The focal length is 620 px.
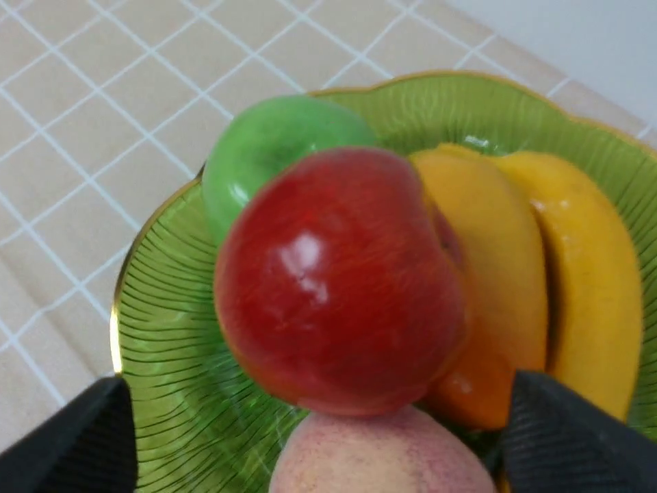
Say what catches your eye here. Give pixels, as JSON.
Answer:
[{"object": "banana", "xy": [590, 274]}, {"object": "orange-yellow fruit", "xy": [484, 274]}]

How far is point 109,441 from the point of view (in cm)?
9.6

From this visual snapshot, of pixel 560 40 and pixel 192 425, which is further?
pixel 560 40

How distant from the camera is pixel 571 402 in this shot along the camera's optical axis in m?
0.10

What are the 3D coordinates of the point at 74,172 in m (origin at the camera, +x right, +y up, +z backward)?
(-0.123, 0.036, -0.295)

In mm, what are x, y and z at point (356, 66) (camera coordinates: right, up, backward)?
(15, 93, -325)

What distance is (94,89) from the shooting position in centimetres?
31.4

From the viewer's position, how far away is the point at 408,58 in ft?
1.08

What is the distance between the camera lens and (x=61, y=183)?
29.2 centimetres

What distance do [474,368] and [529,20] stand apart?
21.5cm

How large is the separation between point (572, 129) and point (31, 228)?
251 millimetres

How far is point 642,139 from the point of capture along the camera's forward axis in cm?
31.4

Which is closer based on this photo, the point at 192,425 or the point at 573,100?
the point at 192,425

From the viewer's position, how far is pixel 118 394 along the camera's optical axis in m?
0.10

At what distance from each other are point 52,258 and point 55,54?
0.12 metres

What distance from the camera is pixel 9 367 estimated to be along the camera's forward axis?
0.26 meters
